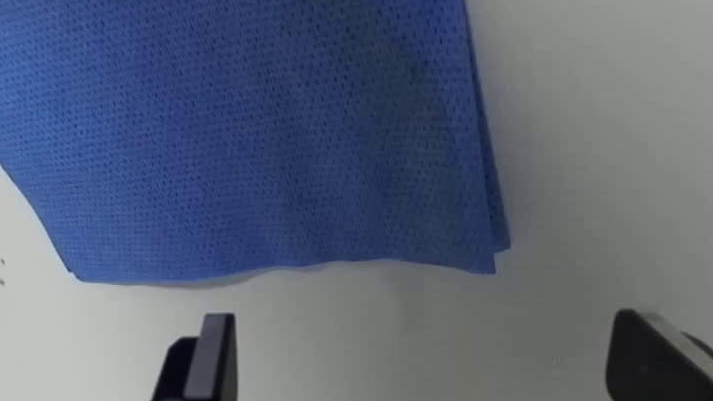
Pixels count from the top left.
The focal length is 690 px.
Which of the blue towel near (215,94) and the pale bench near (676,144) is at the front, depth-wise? The pale bench
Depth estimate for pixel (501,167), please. 26.6 centimetres
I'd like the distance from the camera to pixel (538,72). 24.5 centimetres
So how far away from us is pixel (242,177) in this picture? 29.9 centimetres
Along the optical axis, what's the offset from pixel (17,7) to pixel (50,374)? 14.2 centimetres
